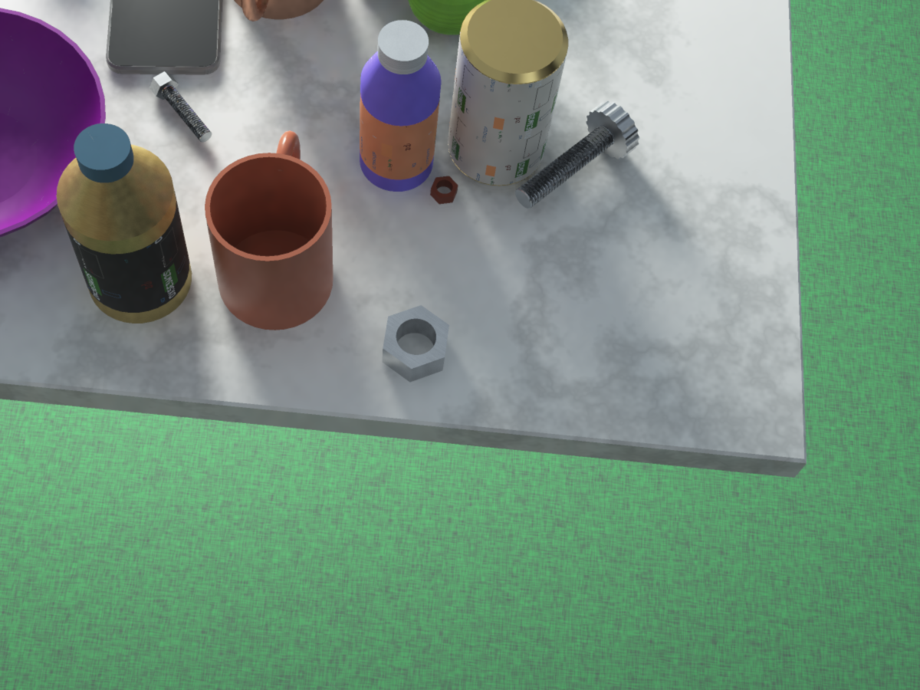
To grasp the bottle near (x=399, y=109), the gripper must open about 5 cm.
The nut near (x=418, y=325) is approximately 4 cm in width.
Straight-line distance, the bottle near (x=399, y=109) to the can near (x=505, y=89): 7 cm.
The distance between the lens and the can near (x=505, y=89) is 82 cm.
